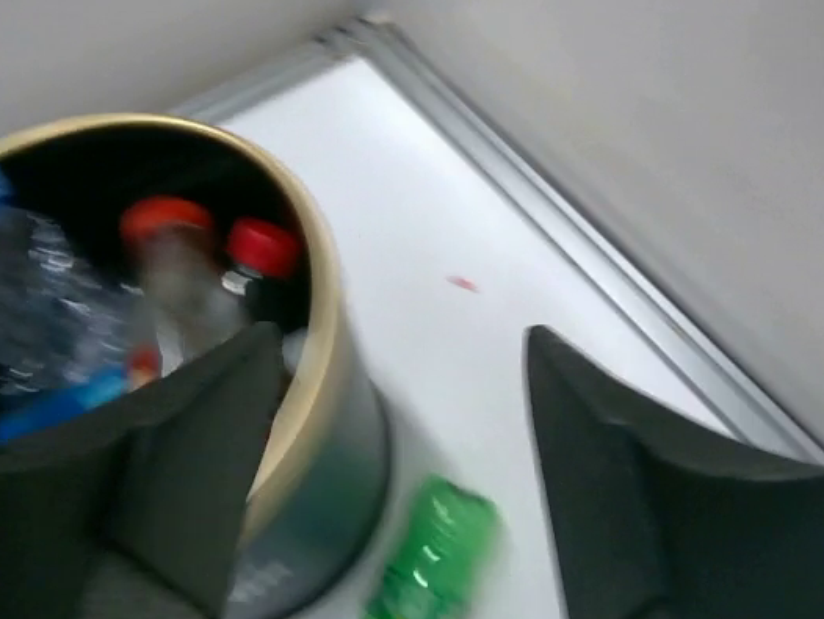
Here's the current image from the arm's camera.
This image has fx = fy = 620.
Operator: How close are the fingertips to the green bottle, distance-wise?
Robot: Roughly 290 mm
